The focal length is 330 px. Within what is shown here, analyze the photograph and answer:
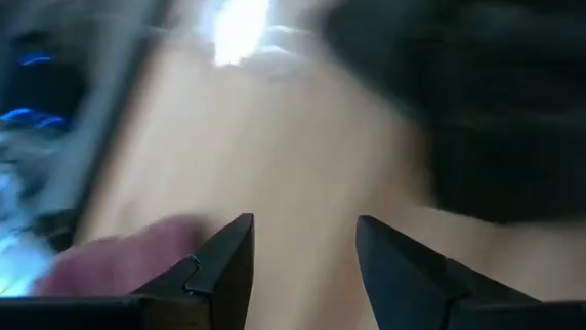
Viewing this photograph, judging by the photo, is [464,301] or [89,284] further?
[89,284]

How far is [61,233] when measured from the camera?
405mm

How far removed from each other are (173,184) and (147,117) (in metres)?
0.098

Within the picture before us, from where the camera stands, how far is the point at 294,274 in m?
0.229

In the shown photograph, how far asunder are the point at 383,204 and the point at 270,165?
93 mm

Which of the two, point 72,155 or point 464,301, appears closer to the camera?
point 464,301

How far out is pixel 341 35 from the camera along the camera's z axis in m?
0.244

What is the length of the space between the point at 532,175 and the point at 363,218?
11.4cm

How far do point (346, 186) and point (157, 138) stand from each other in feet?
0.733

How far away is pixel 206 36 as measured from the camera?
33.4 cm

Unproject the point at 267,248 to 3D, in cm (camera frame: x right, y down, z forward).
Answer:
(-1.9, 6.2, 24.5)

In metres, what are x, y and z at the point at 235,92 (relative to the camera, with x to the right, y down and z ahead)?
(-0.052, -0.064, 0.296)

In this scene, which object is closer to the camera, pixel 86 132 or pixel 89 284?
pixel 89 284

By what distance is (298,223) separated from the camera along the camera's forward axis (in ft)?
0.773

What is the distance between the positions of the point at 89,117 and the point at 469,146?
1.378 ft

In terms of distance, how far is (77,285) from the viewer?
0.936 feet

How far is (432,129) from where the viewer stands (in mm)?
193

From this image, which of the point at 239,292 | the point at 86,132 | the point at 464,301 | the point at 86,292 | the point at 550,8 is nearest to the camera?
the point at 464,301

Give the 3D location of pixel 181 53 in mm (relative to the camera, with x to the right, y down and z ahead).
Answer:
(-118, -118, 352)

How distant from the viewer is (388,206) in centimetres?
20.4

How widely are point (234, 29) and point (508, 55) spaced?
0.227 meters

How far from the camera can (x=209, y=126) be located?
0.307m

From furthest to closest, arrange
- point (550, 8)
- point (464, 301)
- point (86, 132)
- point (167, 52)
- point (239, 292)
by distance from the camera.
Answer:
point (86, 132)
point (167, 52)
point (550, 8)
point (239, 292)
point (464, 301)
